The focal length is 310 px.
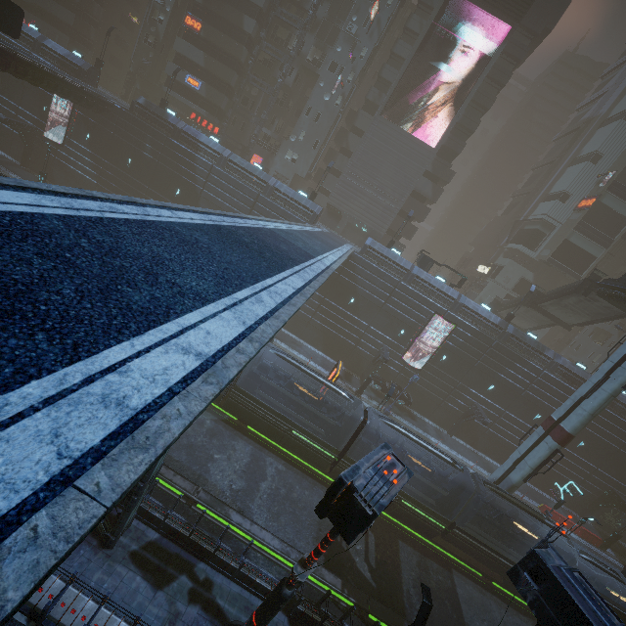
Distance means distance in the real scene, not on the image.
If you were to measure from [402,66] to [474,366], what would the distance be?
3692 centimetres

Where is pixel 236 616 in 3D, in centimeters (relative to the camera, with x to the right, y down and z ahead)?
(-292, 1153, 1188)

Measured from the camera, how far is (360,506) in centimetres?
734

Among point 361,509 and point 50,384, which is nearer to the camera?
point 50,384

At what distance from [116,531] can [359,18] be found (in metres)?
54.3

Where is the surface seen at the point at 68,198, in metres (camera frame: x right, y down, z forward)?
(-4.52, -2.13, 5.80)

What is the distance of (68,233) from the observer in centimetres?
463

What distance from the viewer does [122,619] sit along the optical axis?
9727 millimetres

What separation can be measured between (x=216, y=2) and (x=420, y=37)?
1000 inches

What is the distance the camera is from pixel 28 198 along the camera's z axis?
16.1 ft

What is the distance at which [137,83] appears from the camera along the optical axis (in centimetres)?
4569

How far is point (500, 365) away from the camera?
34.1 metres

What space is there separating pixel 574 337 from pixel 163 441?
7227 cm

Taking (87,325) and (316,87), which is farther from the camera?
(316,87)

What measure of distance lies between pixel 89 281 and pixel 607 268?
254ft

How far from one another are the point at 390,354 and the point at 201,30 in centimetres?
4696

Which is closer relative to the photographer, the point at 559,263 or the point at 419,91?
the point at 559,263

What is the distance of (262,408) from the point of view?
2016 cm

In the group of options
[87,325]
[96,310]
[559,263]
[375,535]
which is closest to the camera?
[87,325]

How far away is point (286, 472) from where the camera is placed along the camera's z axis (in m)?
20.5

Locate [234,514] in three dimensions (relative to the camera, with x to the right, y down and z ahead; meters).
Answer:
(-3.91, 10.03, 15.55)

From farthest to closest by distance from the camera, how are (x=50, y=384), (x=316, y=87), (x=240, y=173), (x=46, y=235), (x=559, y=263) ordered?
(x=559, y=263) > (x=316, y=87) > (x=240, y=173) > (x=46, y=235) > (x=50, y=384)

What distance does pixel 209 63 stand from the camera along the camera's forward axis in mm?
40625
